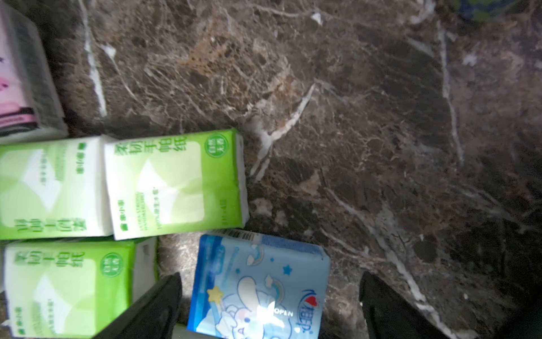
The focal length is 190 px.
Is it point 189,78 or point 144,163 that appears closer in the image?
point 144,163

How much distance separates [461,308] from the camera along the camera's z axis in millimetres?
125

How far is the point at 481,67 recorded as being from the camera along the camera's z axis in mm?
121

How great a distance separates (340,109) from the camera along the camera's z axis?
12.5 cm

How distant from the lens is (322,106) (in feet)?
0.410

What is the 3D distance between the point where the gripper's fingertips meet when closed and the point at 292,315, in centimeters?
2.3

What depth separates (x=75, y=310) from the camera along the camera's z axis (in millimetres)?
103

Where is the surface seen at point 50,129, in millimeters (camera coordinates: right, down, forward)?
(-134, -25, 117)

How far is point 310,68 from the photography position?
125 mm

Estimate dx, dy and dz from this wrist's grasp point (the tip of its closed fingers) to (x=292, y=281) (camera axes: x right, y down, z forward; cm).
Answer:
(1.2, 0.3, 0.6)

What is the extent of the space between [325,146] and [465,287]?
0.126 metres

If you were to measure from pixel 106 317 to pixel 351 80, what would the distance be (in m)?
0.193

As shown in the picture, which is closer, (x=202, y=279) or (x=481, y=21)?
(x=202, y=279)

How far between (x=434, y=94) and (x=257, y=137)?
11.8 centimetres

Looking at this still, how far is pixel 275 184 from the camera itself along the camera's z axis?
5.00 inches

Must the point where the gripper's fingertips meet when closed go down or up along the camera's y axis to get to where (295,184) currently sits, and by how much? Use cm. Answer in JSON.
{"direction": "up", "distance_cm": 4.4}

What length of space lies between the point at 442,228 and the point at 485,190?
35mm

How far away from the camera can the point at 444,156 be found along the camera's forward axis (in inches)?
4.85

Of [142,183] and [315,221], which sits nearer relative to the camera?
[142,183]

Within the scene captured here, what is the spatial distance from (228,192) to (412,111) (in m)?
0.126

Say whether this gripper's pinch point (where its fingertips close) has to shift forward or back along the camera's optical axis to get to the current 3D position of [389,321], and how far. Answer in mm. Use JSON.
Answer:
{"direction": "back", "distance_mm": 22}

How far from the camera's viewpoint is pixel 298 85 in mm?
125

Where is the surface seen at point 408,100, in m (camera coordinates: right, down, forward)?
(0.091, -0.044, 0.123)

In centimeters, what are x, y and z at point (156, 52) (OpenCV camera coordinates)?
(-7.5, -7.6, 12.8)

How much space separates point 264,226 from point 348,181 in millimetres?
63
